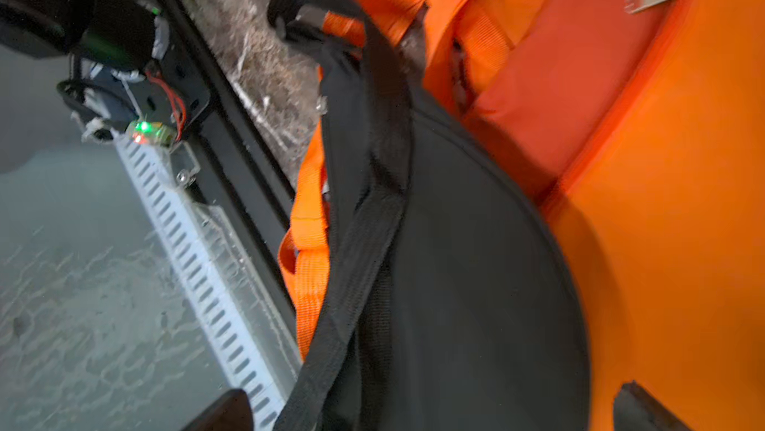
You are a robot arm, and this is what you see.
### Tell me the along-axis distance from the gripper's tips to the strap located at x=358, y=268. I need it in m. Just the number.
0.101

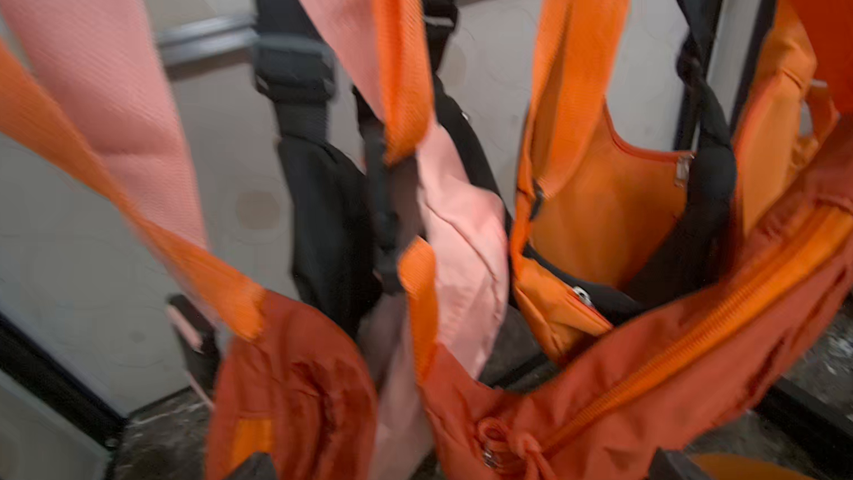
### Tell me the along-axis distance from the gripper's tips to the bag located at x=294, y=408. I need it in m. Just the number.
0.078

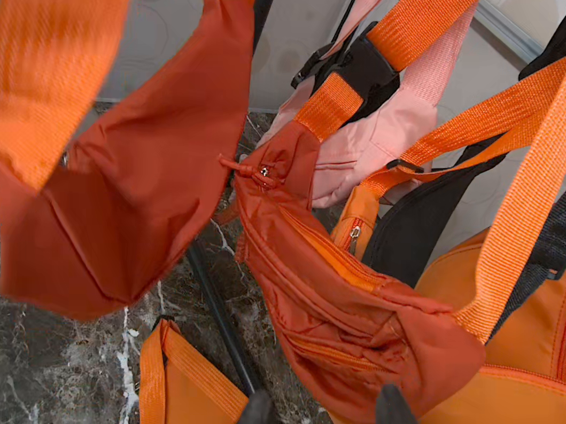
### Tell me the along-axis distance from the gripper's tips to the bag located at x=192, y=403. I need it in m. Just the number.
0.201

